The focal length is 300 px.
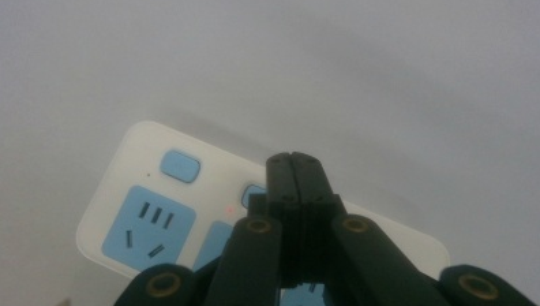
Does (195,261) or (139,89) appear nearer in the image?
(195,261)

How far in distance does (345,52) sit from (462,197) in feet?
0.364

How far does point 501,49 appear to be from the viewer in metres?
0.192

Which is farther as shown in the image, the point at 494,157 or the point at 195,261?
the point at 494,157

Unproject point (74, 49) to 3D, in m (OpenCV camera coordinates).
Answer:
(-0.121, -0.064, 0.180)

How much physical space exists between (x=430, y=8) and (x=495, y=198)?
0.125 m

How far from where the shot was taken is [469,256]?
16.9cm

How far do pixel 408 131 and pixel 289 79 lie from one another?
0.078 m

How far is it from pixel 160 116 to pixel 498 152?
0.669ft

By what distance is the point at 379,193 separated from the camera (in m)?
0.173

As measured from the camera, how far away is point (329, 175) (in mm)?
174

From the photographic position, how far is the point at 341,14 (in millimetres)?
191

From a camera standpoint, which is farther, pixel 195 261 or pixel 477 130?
pixel 477 130

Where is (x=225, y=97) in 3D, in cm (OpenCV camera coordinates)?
(-2.7, -3.3, 17.9)

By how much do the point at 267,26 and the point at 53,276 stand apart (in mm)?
190

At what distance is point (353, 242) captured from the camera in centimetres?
6.6

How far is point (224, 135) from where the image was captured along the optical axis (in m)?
0.175

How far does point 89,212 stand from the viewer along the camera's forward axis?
0.136 metres

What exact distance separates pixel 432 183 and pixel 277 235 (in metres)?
0.142

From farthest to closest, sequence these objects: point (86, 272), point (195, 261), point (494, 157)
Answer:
point (494, 157)
point (86, 272)
point (195, 261)

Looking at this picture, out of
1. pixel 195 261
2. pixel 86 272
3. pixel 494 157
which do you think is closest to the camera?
pixel 195 261

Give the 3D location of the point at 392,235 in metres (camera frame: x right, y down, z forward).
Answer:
(0.057, 0.039, 0.140)

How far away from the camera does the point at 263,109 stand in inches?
7.03
